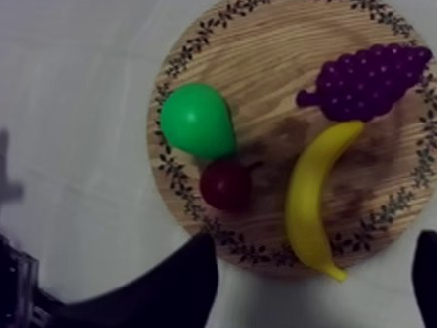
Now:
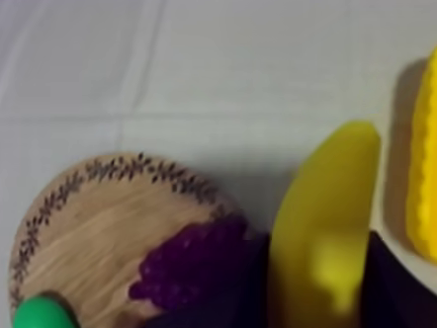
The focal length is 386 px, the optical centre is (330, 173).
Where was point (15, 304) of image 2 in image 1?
[159, 98]
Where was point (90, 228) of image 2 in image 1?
[273, 37]
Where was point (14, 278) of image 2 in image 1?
[167, 72]
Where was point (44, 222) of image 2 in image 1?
[222, 25]
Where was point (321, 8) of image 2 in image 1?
out of view
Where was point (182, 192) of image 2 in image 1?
[379, 21]
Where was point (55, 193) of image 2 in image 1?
[242, 1]
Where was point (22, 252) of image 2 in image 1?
[185, 49]
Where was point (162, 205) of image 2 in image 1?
[357, 29]
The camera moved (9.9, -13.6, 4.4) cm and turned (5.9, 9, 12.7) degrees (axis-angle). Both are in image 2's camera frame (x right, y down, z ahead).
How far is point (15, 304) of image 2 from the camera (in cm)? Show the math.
Same point in image 1: (159, 98)
Lens distortion: too large to triangulate
Estimated depth ≈ 29.5 cm
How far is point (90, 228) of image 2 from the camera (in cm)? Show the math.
Same point in image 1: (273, 37)
Lens distortion: too large to triangulate
Estimated depth ≈ 33.0 cm
